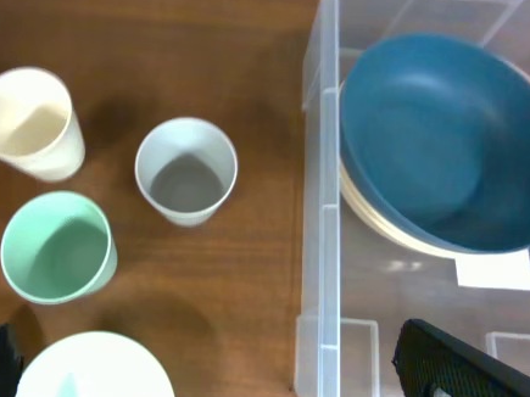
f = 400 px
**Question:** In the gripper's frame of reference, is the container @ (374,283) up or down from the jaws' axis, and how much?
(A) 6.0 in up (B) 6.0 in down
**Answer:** B

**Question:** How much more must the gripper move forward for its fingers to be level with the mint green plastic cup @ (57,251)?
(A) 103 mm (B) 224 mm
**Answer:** B

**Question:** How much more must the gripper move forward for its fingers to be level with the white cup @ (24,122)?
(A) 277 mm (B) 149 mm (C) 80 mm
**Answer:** A

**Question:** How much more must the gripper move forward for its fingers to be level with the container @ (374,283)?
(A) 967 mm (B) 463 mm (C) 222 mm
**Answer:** C

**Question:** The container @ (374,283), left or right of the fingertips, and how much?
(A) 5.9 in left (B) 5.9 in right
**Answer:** B

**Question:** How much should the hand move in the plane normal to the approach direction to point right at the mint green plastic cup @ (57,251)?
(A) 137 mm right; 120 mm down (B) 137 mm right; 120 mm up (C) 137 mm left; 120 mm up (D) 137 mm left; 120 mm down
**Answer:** D

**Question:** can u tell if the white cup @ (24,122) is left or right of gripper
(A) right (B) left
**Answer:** B

